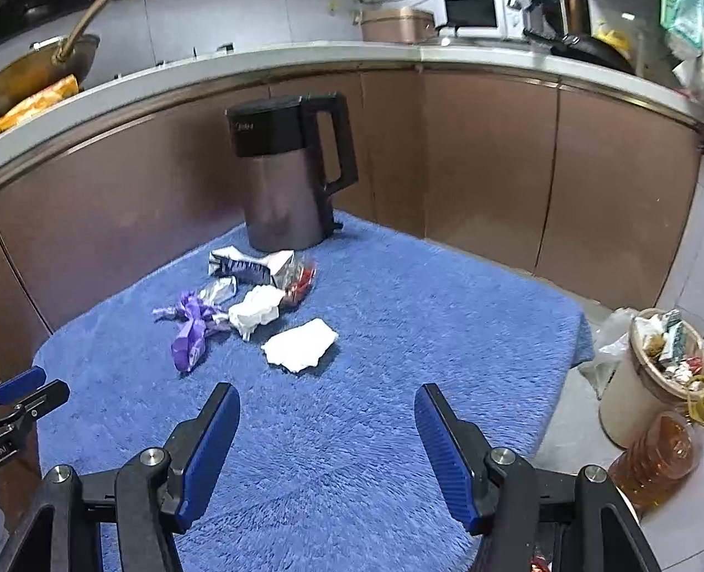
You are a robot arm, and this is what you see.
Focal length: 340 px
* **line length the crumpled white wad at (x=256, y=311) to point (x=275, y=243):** 7.5 inches
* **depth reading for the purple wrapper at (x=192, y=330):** 13.8 inches
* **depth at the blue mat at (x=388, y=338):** 14.5 inches
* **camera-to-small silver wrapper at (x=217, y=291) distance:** 17.2 inches
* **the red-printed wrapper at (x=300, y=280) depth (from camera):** 16.9 inches
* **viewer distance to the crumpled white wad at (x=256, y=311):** 14.6 inches
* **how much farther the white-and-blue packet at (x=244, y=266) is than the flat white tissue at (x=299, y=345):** 4.4 inches
